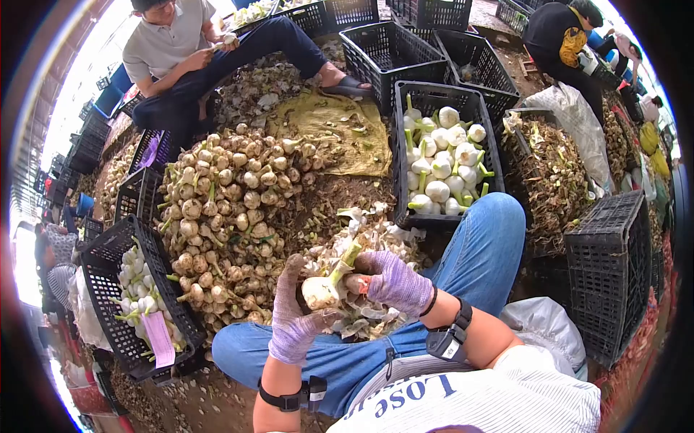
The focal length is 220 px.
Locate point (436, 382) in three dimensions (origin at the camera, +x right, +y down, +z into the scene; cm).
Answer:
(10.5, 19.3, 20.0)

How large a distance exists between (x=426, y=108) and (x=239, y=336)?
88.1cm

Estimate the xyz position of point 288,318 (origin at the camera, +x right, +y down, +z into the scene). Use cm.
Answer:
(-7.9, 12.3, 25.9)

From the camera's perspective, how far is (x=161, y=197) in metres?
0.702

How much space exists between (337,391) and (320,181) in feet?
2.222

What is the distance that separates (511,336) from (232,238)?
2.605ft

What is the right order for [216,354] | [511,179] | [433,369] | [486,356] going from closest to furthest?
[486,356] < [433,369] < [216,354] < [511,179]

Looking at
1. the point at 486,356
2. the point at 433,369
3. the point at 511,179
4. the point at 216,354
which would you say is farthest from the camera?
the point at 511,179

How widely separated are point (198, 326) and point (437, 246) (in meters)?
0.884

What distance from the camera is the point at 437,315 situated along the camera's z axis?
25.4cm

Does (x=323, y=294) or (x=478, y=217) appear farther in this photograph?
(x=478, y=217)

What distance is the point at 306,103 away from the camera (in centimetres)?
92.6

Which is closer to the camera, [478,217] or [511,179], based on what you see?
[478,217]

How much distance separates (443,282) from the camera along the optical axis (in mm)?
412

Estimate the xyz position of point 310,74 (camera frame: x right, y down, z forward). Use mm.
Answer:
(-196, -733, 910)

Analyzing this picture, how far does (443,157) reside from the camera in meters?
0.557

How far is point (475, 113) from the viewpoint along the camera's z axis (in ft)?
2.014

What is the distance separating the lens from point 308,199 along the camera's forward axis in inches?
31.18

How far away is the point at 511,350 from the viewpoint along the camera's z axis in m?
0.212

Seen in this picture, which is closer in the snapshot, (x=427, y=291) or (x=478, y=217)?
(x=427, y=291)

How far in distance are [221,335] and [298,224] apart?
0.471 m

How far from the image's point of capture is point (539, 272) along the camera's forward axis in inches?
23.30

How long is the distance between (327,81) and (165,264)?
101.3 cm
